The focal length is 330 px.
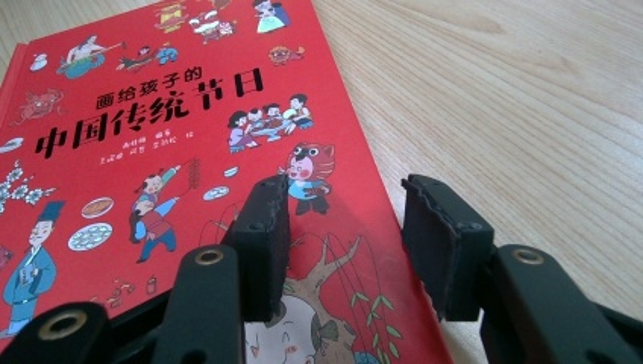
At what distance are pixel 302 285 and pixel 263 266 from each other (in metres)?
0.040

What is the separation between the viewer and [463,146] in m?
0.131

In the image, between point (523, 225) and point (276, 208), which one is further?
point (523, 225)

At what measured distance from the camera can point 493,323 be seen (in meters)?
0.065

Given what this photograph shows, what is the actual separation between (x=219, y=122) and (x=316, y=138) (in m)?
0.044

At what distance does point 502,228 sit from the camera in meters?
0.113

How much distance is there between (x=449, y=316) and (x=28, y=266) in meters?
0.145

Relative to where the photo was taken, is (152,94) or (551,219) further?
(152,94)

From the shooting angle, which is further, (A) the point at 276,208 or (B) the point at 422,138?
(B) the point at 422,138

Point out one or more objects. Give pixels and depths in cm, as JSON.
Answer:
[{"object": "red book", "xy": [153, 152], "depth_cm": 13.8}]

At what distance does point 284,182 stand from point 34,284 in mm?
102

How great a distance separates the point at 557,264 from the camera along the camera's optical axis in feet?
0.207

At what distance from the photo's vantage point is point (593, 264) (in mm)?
103

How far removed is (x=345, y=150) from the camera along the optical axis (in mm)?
125

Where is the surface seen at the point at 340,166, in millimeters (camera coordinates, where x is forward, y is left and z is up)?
(122, -7, 6)

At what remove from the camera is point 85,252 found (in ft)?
0.394

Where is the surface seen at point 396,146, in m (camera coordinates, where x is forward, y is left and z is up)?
(0.135, -0.031, 0.014)

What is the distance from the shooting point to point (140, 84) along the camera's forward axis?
0.161 meters
